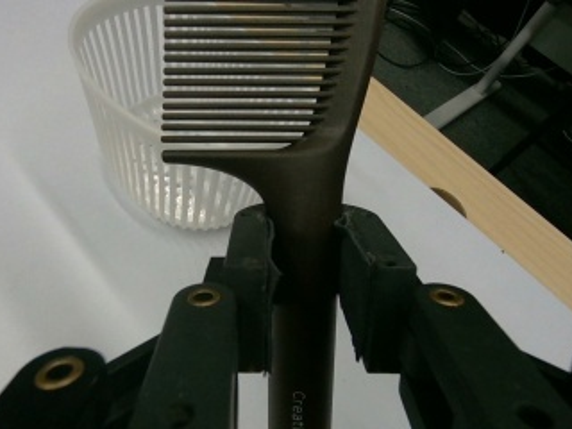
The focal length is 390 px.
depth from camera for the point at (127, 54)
Approximately 24.7cm
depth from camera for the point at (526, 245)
Approximately 34.6cm
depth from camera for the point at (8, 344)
Approximately 19.7cm
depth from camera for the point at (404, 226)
Approximately 29.7cm
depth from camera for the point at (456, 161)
Approximately 38.3cm
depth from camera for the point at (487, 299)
Approximately 28.0cm
